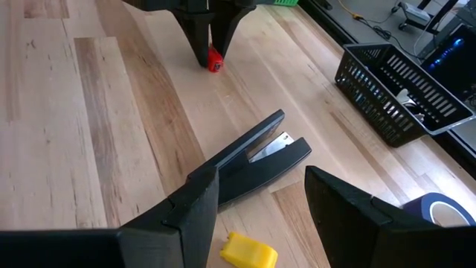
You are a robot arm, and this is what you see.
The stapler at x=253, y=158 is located 4 in from the end effector's fingertips.
